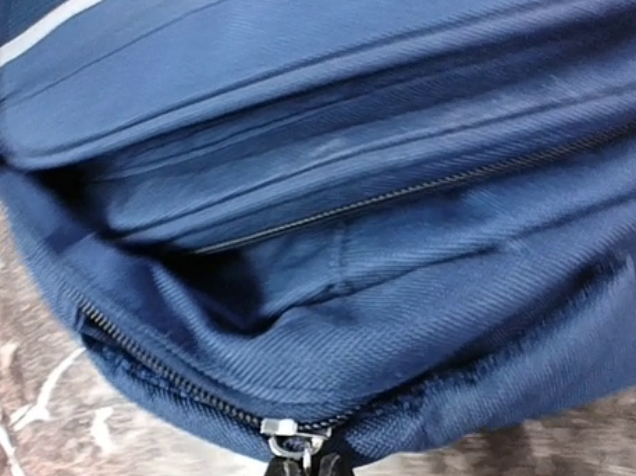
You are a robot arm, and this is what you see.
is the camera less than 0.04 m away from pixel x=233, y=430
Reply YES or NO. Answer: NO.
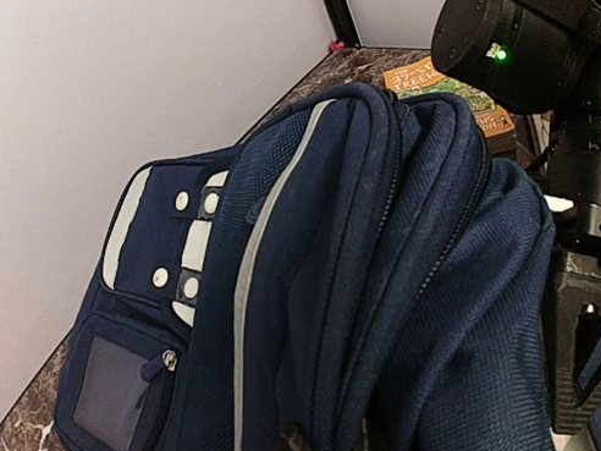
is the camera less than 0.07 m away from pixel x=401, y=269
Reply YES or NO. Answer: NO.
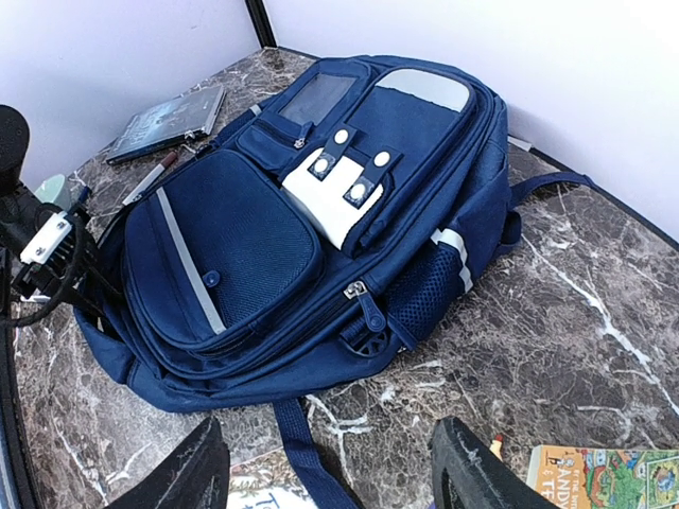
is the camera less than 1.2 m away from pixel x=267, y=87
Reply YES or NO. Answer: YES.
